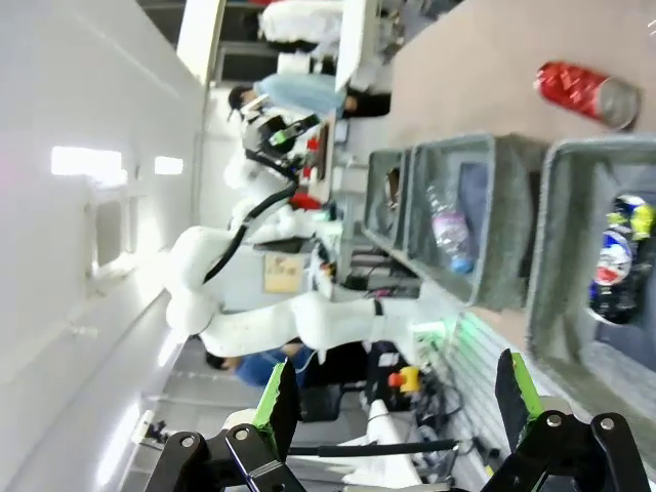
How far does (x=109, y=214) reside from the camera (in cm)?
273.7

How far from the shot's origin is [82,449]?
2.021m

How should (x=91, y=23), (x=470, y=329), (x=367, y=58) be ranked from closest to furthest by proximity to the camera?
(x=470, y=329)
(x=367, y=58)
(x=91, y=23)

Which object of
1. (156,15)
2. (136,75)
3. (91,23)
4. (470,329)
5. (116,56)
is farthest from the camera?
(156,15)

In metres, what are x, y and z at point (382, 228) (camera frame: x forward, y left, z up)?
(0.927, -0.151, 0.074)

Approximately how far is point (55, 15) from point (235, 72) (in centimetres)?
375.4

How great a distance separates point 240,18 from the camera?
457.5 cm

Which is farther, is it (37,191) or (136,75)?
(136,75)

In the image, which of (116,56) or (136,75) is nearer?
(116,56)

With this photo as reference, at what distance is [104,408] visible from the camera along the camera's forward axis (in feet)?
8.108

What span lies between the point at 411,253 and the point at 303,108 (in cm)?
205.0

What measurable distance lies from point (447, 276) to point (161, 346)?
414.6 cm

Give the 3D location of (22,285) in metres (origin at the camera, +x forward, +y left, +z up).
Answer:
(1.585, 1.657, -0.153)

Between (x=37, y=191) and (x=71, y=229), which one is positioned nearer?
(x=37, y=191)

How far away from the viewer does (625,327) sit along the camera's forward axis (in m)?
0.264

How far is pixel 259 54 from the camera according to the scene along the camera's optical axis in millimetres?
4906

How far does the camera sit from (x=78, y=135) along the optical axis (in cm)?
211.4

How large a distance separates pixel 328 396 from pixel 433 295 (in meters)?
2.217

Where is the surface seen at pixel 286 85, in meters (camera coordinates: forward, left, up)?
(2.372, 0.248, 1.178)

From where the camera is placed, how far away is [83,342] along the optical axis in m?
2.272

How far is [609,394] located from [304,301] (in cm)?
76.0

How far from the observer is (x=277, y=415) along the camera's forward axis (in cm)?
11.1

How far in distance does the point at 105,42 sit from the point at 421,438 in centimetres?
318.2
